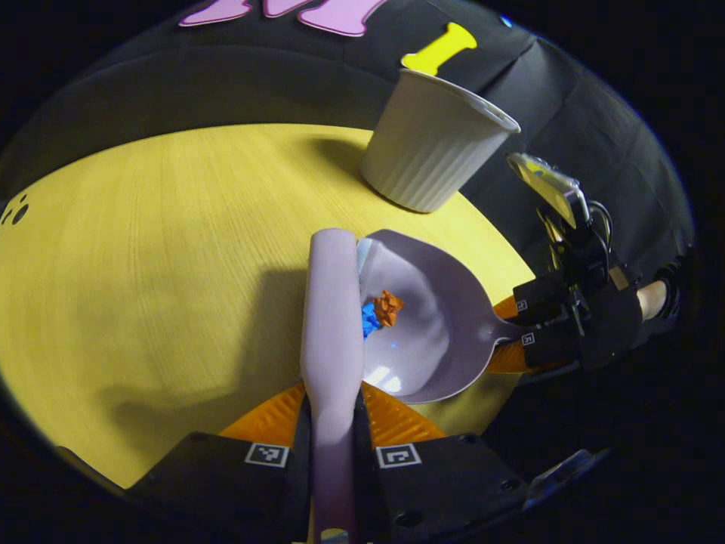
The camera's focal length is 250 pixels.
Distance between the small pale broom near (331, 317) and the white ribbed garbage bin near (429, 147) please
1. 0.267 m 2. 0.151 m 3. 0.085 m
1
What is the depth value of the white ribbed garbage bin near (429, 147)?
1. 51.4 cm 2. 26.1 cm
2
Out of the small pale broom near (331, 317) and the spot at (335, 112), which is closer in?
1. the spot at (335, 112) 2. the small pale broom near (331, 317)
2
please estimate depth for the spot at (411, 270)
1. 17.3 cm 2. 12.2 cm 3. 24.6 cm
3
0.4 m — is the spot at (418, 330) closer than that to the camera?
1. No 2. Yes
2
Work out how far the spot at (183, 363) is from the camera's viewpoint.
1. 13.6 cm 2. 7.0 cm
1
